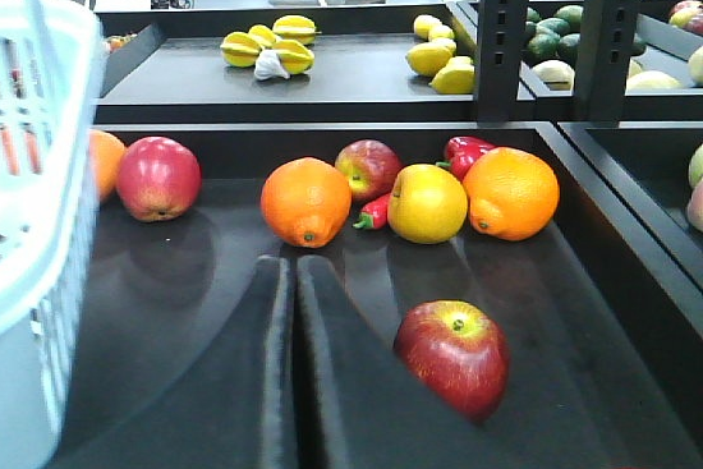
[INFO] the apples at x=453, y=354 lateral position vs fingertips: Right: 10 centimeters
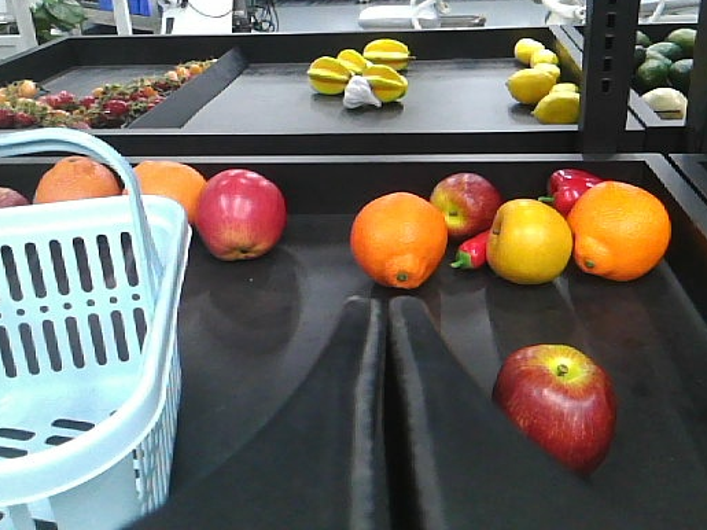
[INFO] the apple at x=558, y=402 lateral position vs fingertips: Right: 10 centimeters
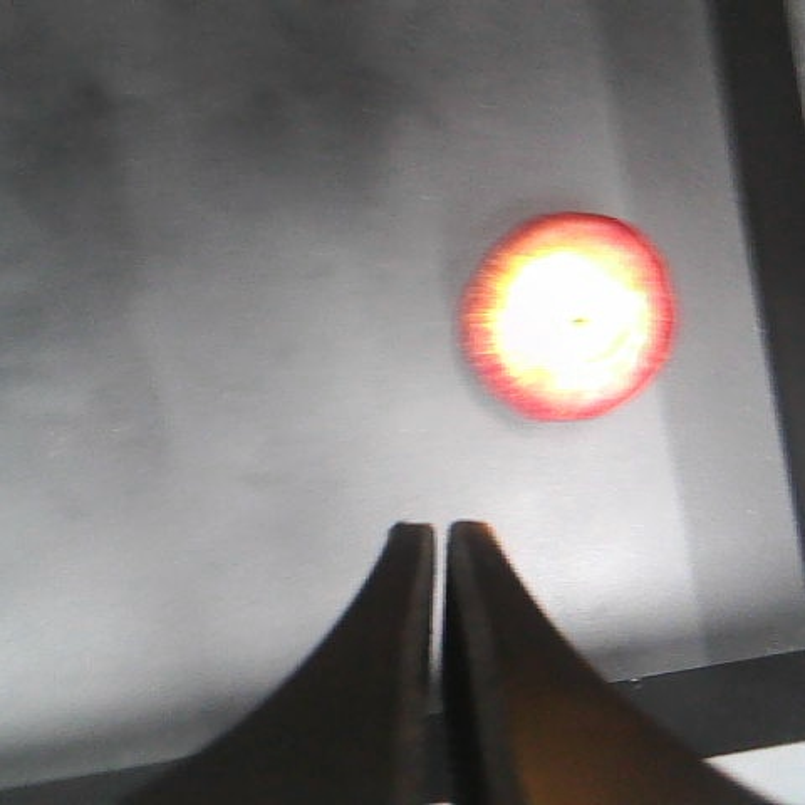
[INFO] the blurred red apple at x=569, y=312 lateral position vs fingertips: Right: 4 centimeters
